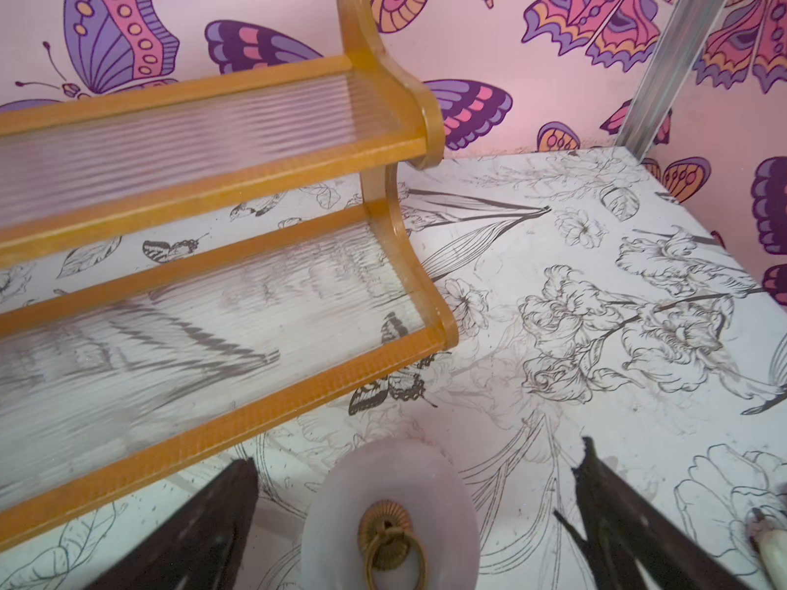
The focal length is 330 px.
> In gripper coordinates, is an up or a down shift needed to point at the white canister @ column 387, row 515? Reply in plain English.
In the end effector's frame, the vertical direction toward the white canister @ column 387, row 515 is down.
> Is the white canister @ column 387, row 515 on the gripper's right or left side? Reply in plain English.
To reach the white canister @ column 387, row 515, the hand has to go left.
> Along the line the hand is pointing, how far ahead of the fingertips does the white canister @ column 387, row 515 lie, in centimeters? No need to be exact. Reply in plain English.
In the gripper's forward direction, the gap from the tips to the white canister @ column 387, row 515 measures 2 cm.
